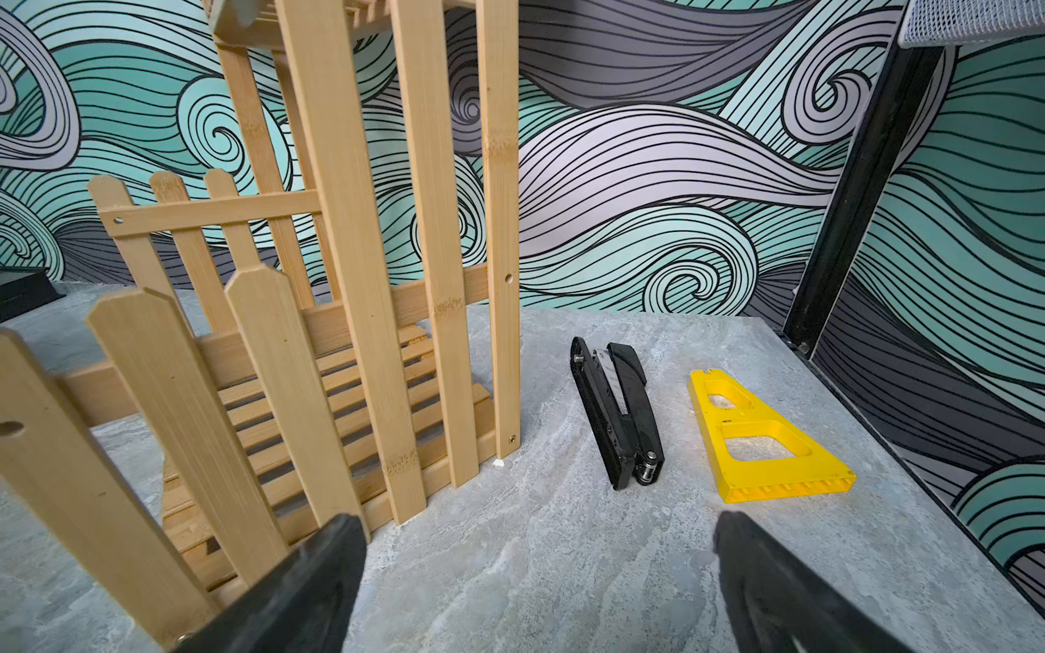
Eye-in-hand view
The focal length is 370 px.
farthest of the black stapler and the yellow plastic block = the black stapler
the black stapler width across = 5.0 centimetres
